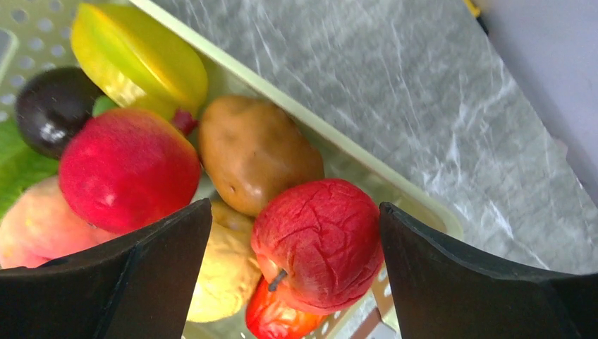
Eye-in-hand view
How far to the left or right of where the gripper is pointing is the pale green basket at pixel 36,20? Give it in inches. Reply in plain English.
The lateral offset of the pale green basket at pixel 36,20 from the gripper fingertips is 6.4 inches to the left.
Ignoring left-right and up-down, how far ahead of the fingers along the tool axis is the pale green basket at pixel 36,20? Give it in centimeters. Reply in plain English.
Moving straight along its axis, the tool tip reaches the level of the pale green basket at pixel 36,20 after 11.0 centimeters.
